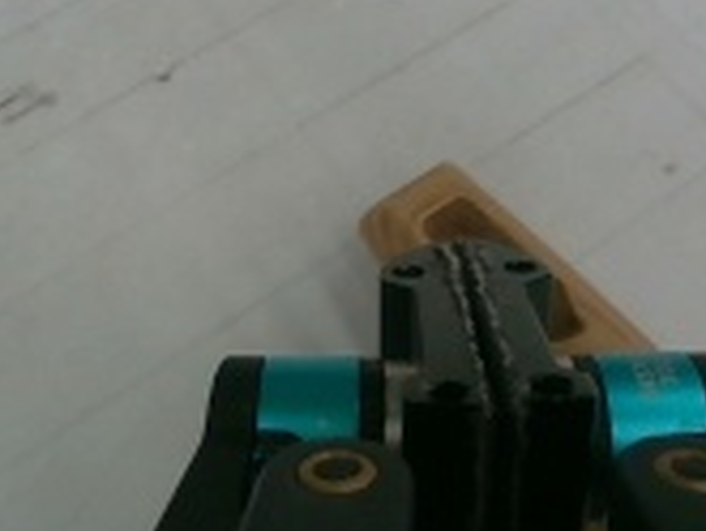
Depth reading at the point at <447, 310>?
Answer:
0.088 m.
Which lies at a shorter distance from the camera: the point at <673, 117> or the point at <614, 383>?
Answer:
The point at <614, 383>.
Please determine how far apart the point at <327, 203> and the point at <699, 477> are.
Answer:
0.073 m.
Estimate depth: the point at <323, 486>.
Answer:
0.067 m.
